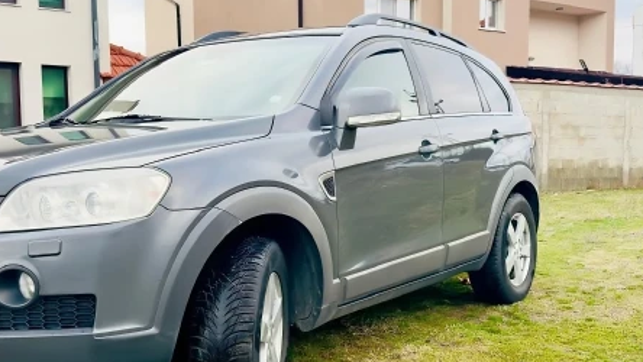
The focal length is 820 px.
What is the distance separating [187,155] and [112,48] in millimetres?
16747

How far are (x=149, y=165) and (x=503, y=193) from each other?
2.90m

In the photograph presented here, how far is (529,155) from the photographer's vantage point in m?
5.59

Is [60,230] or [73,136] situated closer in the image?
[60,230]

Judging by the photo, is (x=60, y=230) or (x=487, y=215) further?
(x=487, y=215)

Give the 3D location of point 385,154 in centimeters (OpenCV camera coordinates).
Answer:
(30, -13, 387)

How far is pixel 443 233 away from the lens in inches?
173

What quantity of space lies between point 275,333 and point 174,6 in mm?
21441

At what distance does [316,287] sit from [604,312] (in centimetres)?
252

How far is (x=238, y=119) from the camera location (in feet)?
10.9

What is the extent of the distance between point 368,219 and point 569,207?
9332 mm

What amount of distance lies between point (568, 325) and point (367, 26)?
214cm

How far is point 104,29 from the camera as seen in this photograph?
15.0 meters

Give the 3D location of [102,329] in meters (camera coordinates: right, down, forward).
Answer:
(-0.69, 0.47, 2.54)

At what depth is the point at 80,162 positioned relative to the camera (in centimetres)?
269

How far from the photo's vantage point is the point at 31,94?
14238mm

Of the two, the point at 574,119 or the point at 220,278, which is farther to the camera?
the point at 574,119

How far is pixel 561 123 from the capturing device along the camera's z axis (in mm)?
15944

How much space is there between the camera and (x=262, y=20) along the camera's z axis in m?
21.1

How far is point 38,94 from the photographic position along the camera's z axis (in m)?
14.3

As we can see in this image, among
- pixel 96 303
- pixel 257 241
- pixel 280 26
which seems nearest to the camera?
pixel 96 303

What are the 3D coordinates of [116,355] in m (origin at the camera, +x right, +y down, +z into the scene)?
(-0.65, 0.55, 2.55)

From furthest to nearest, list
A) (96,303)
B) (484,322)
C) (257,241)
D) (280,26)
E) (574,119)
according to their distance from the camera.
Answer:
(280,26) → (574,119) → (484,322) → (257,241) → (96,303)
